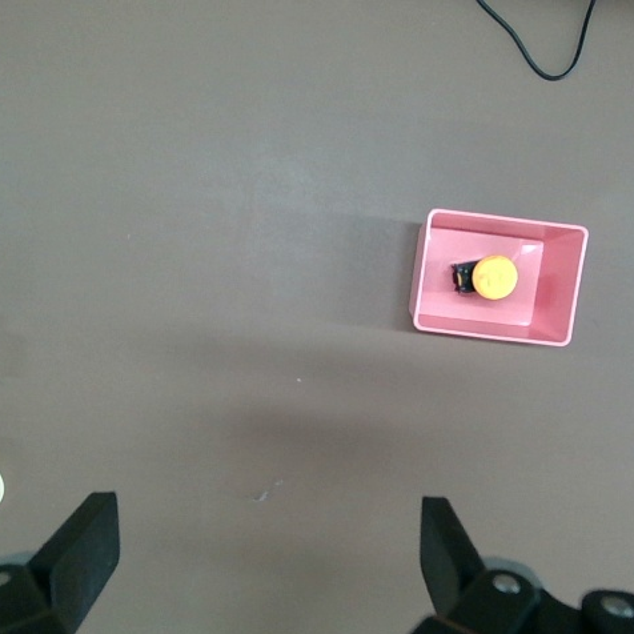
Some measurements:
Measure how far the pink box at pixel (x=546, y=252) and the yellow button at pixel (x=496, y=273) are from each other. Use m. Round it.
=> 0.11
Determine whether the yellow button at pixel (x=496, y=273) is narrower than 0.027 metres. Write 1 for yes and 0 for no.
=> 0
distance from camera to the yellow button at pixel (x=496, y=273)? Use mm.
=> 442
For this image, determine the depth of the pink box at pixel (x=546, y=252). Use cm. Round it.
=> 52
